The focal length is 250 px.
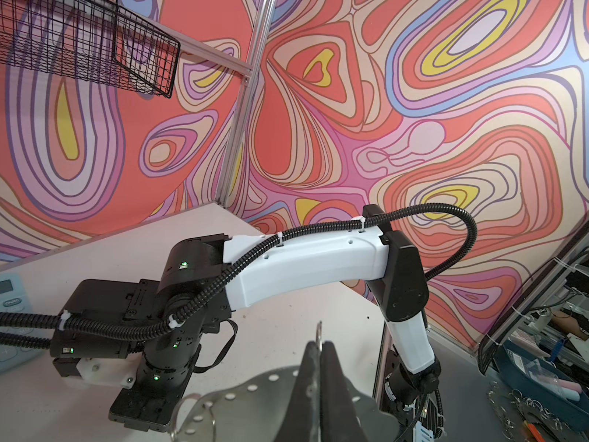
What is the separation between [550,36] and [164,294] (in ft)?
2.792

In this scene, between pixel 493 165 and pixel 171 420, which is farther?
pixel 493 165

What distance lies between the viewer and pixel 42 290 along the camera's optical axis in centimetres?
50.2

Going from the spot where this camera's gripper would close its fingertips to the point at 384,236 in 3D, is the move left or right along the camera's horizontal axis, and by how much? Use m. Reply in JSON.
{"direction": "right", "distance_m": 0.103}

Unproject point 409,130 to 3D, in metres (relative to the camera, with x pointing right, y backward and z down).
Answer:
(0.323, -0.655, -0.237)

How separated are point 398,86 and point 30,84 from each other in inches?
29.64

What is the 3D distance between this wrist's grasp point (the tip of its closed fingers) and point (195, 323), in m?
0.206

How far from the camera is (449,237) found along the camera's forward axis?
682mm

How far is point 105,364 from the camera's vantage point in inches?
12.71

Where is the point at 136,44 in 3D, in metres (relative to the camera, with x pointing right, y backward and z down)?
(-0.315, -0.526, -0.333)

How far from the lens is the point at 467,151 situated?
60.9 cm

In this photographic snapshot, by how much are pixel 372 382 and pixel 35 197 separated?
77.6 cm

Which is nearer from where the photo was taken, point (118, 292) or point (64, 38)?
point (118, 292)

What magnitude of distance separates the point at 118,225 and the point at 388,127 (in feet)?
2.553

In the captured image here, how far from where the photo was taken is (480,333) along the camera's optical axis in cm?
71.8

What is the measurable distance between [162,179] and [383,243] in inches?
27.15

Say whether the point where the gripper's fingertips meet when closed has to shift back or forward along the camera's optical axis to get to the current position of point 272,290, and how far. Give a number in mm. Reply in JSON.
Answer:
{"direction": "forward", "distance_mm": 186}

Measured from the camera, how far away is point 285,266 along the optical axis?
27.4 centimetres

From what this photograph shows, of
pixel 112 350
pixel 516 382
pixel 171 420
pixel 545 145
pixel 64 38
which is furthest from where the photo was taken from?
pixel 516 382

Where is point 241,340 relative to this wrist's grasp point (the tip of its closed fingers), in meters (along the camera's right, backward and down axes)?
(-0.117, -0.439, 0.185)

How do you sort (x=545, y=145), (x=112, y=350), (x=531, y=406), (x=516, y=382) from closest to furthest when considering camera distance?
(x=112, y=350) < (x=545, y=145) < (x=531, y=406) < (x=516, y=382)

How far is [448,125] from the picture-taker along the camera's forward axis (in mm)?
611

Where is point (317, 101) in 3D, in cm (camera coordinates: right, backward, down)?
(7.6, -75.3, -34.4)

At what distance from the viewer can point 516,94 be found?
0.534 metres

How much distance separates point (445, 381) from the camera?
61.0 cm

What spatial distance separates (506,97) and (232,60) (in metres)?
0.732

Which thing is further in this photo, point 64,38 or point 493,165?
point 493,165
